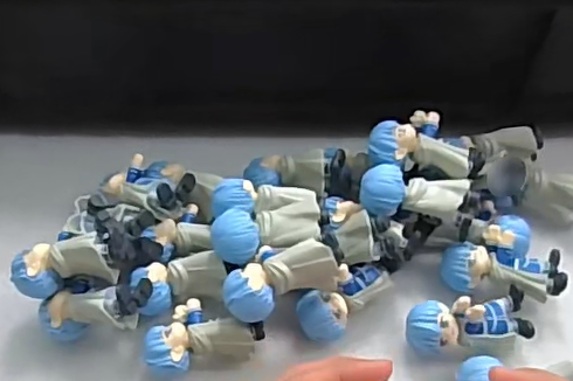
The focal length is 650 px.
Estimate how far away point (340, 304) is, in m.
0.338
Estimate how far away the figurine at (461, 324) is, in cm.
34.1
